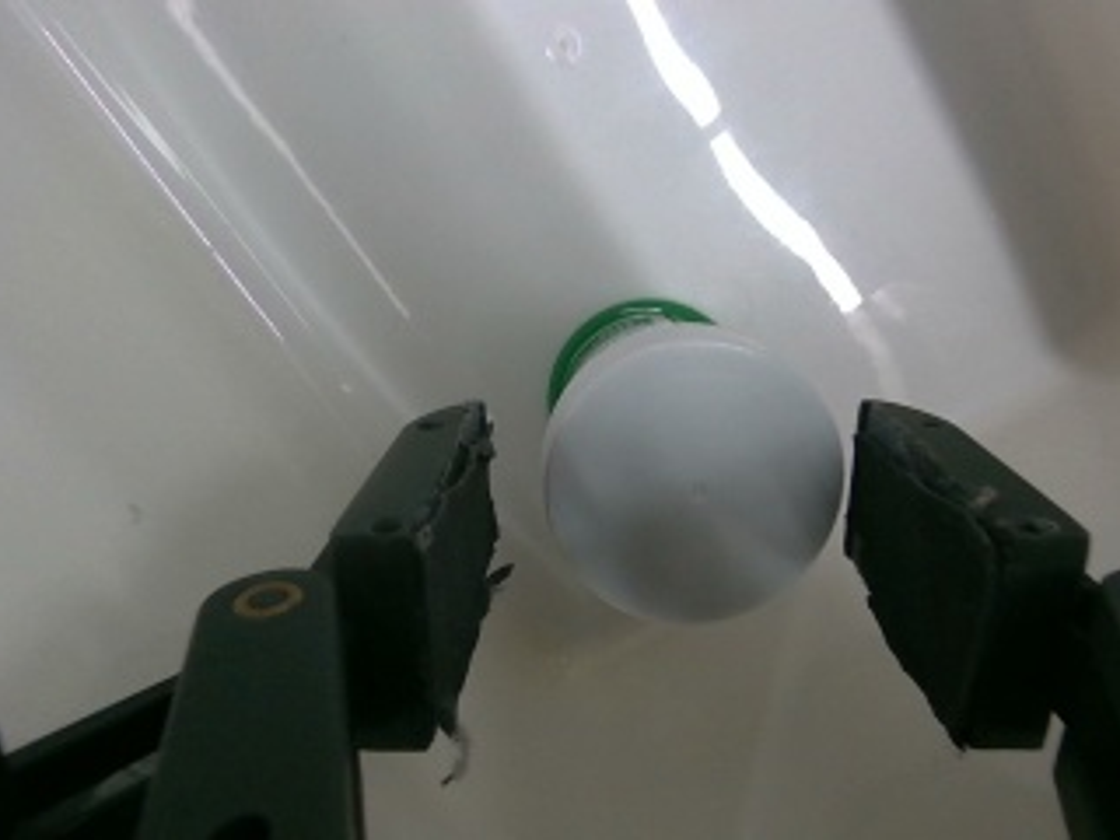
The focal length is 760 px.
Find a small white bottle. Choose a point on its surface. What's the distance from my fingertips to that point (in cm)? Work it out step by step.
Where the fingertips would meet: pixel (670, 478), depth ≈ 11.2 cm
Small white bottle: pixel (694, 474), depth ≈ 8.7 cm
Forward = object depth − fingertip depth = 8.7 − 11.2 = -2.5 cm
Right of the fingertips ≈ 0.1 cm
Down from the fingertips ≈ -0.2 cm
Straight-line distance = √(forward² + right² + down²) = √((-2.5)² + 0.1² + (-0.2)²) = 2.5 cm
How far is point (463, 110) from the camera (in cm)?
13.9
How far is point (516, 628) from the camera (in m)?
0.168
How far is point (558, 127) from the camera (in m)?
0.141
